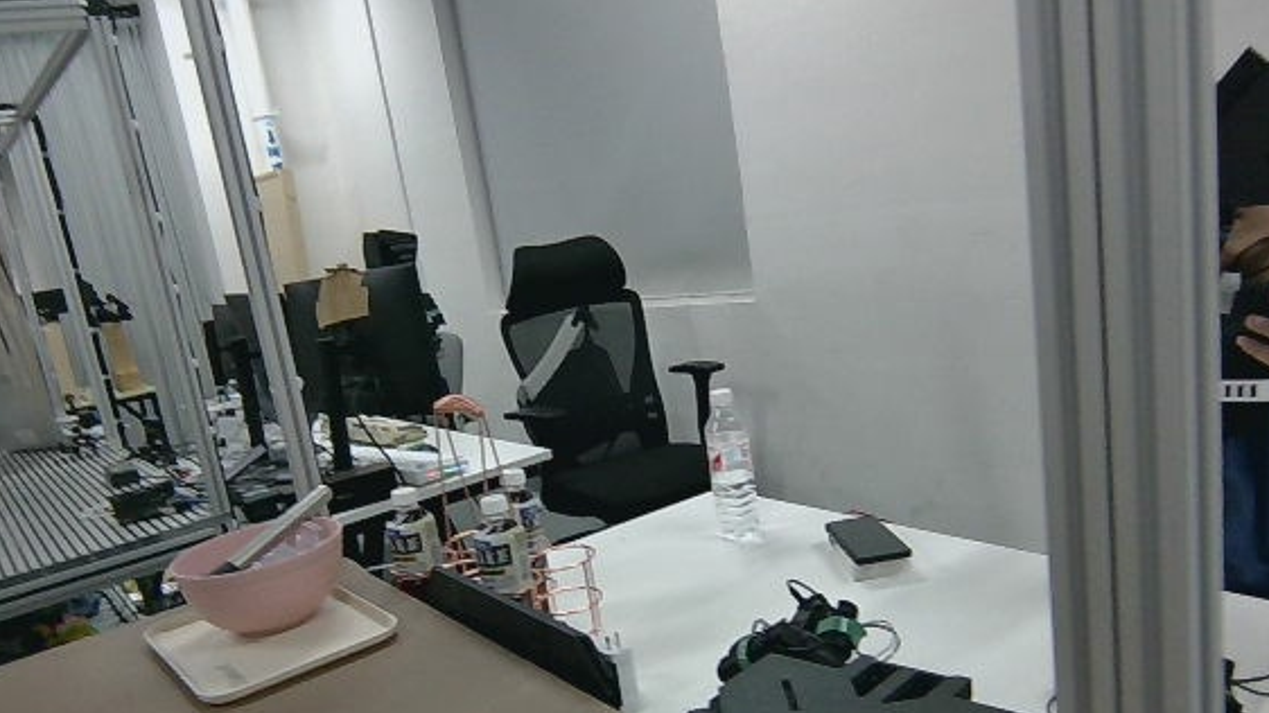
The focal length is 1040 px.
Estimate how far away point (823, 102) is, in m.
2.954
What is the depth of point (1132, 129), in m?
0.386
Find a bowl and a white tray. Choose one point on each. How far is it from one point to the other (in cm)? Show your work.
Bowl: at (269, 599), depth ~ 117.4 cm
White tray: at (224, 666), depth ~ 114.0 cm
Offset across the image ~ 7.9 cm
Depth offset = 117.4 - 114.0 = 3.4 cm
Distance = sqrt(offset across the image**2 + depth offset**2) = sqrt(7.9**2 + 3.4**2) = 8.6 cm
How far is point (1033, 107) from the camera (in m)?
0.415
